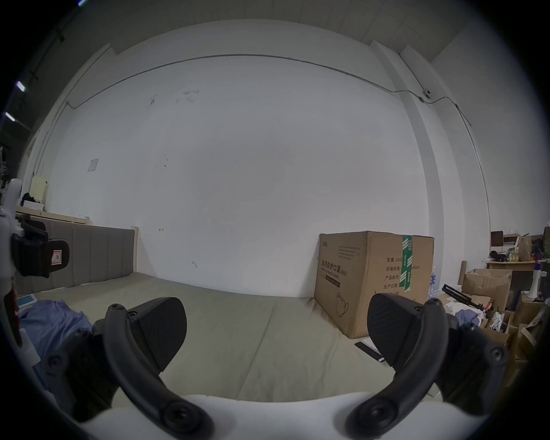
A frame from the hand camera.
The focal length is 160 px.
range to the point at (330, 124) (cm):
134.9
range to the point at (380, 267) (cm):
59.5
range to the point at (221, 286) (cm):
111.0
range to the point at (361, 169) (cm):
132.6
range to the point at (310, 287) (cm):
117.2
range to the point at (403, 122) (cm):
151.1
